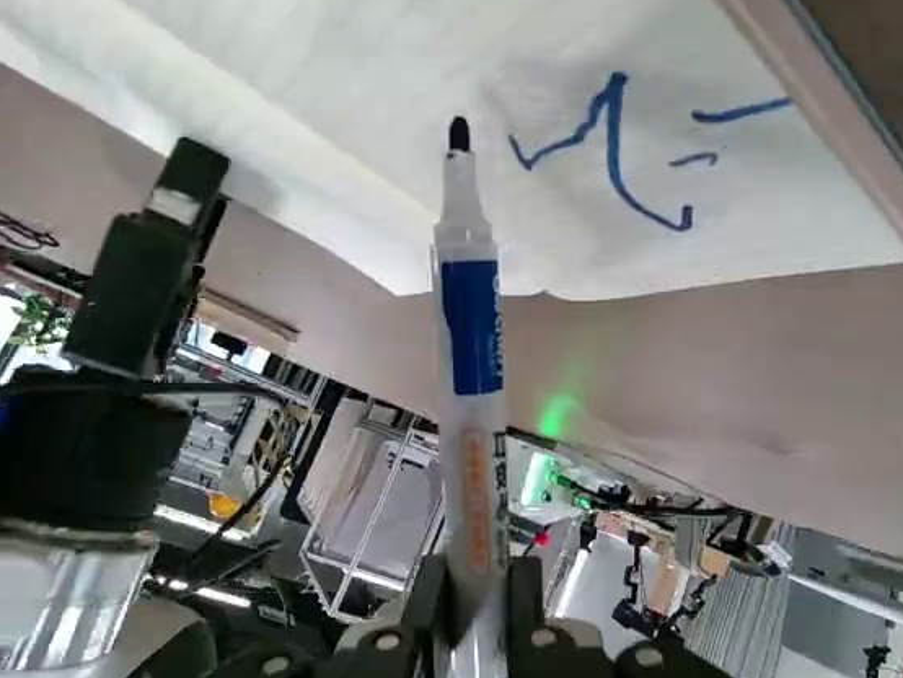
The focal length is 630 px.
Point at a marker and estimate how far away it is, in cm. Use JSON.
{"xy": [465, 274], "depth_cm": 12.2}
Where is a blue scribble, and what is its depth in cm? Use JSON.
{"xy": [607, 100], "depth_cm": 12.8}
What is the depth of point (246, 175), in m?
0.273
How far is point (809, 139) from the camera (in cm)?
11.8
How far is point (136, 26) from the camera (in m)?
0.177
